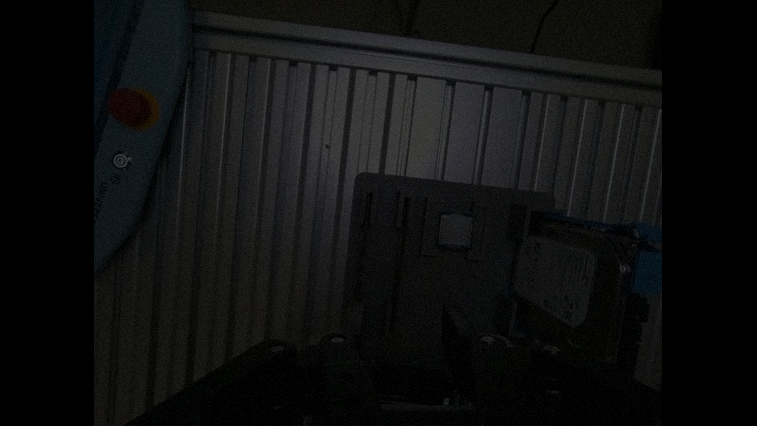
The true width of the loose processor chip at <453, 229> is 35 millimetres.
